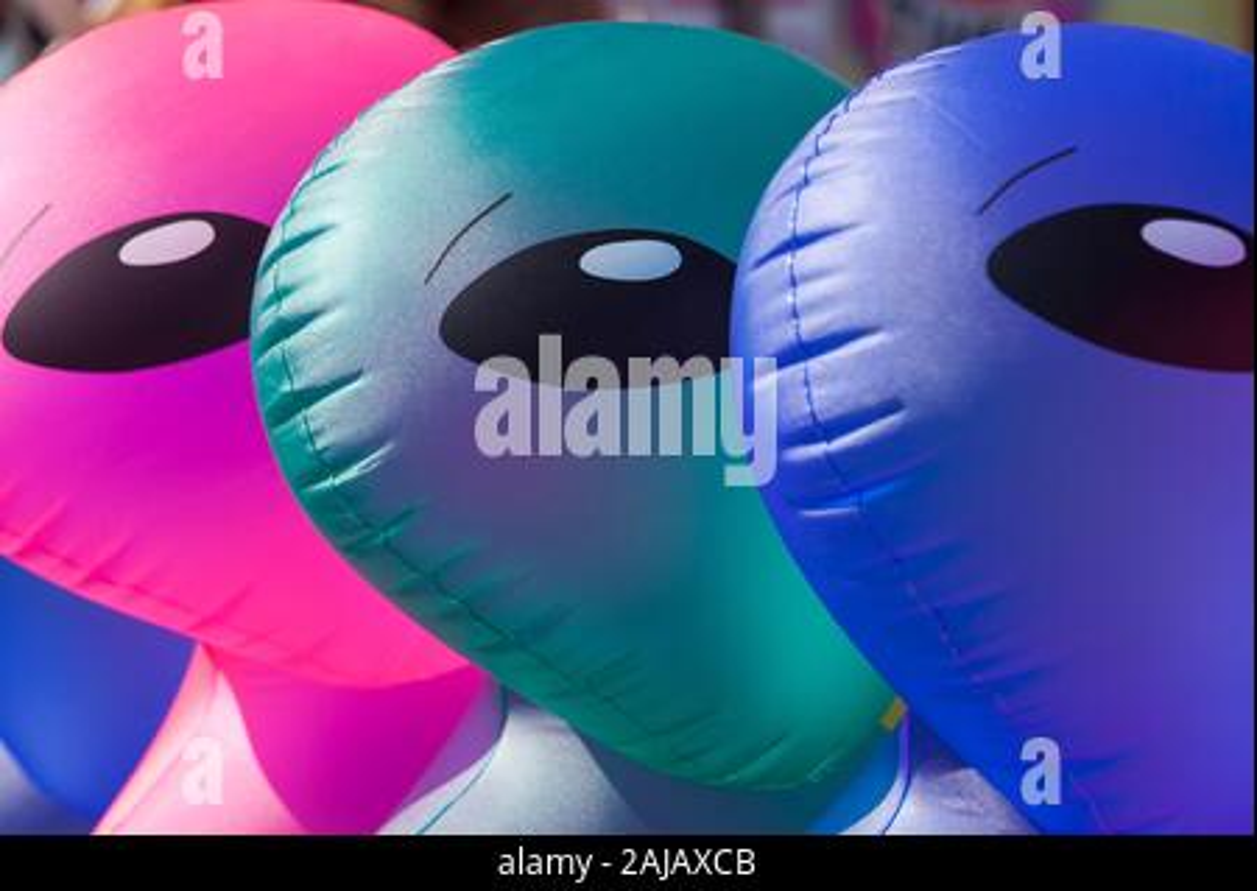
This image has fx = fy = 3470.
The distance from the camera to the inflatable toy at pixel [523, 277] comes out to 45.2 inches.
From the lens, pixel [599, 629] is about 45.1 inches away.
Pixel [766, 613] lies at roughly 45.6 inches from the camera.
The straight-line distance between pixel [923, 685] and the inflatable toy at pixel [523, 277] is 7.9 inches.
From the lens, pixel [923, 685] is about 41.8 inches away.
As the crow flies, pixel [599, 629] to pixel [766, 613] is 2.3 inches.
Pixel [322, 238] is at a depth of 46.3 inches.
